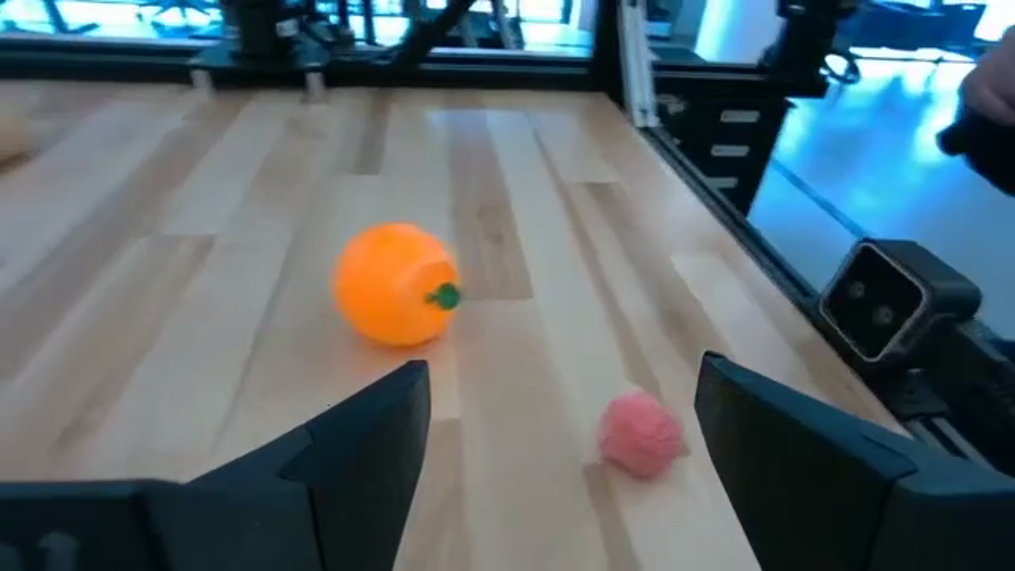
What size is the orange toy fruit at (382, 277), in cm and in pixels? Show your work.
Actual size ≈ 5.5 cm
Edge pixels: (340, 256), (452, 312)
Size in pixels = √((452 - 340)² + (312 - 256)²) = 125 px
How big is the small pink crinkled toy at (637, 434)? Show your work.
Actual size ≈ 2.9 cm
Edge pixels: (606, 409), (671, 461)
Size in pixels = √((671 - 606)² + (461 - 409)²) = 83 px
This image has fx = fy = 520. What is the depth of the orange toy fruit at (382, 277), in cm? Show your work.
Distance from the camera = focal length × actual size / size in pixels = 520 × 5.5 / 125 = 22.9 cm
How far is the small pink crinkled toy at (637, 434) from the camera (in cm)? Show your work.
Distance from the camera = focal length × actual size / size in pixels = 520 × 2.9 / 83 = 18.2 cm
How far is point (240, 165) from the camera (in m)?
0.385
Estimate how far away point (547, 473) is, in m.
0.194
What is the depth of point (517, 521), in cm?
17.8
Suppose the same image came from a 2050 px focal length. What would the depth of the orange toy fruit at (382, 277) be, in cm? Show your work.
Distance from the camera = focal length × actual size / size in pixels = 2050 × 5.5 / 125 = 90.2 cm
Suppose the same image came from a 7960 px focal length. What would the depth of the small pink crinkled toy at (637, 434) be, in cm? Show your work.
Distance from the camera = focal length × actual size / size in pixels = 7960 × 2.9 / 83 = 278.1 cm
